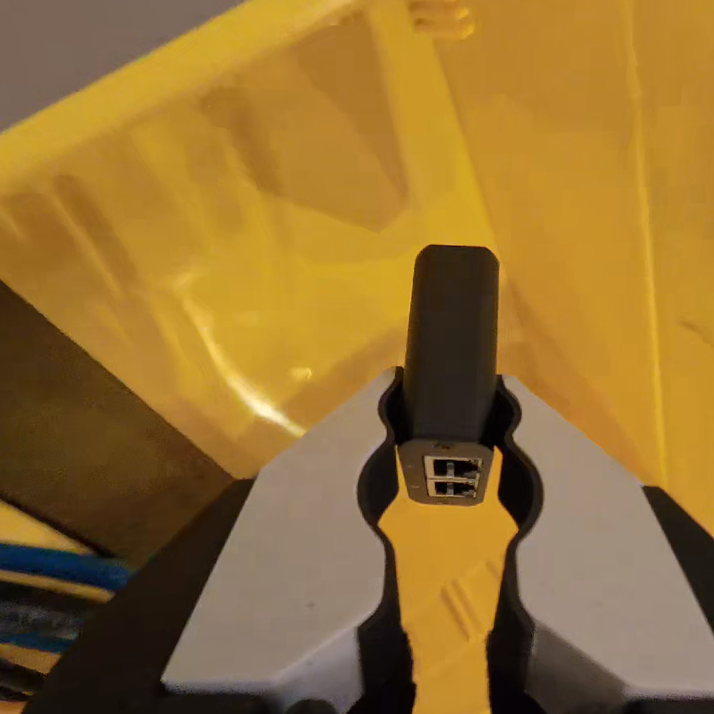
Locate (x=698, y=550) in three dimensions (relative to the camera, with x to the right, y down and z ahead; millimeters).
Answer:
(51, 29, 70)

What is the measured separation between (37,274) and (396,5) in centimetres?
11.9

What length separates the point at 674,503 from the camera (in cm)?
7.9

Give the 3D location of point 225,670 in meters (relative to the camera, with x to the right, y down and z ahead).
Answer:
(-0.015, 0.038, 0.063)

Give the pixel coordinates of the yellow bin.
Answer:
[607, 134]

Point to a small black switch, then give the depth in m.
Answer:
(452, 343), 0.119 m

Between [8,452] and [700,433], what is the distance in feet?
0.557

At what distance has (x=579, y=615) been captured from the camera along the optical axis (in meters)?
0.063

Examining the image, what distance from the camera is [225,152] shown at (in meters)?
0.163

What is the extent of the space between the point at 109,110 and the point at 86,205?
0.353ft

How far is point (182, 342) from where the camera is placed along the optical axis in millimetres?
186

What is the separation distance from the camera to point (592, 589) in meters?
0.066

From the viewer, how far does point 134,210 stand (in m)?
0.164

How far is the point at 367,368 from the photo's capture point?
211 millimetres

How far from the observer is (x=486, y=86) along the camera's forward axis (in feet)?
0.489
